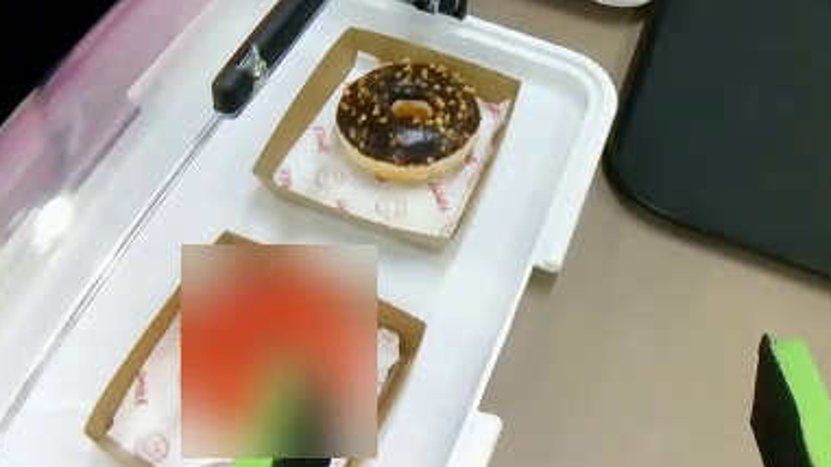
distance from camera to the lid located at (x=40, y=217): 26.4cm
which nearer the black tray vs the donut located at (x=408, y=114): The donut
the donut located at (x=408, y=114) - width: 9.2cm
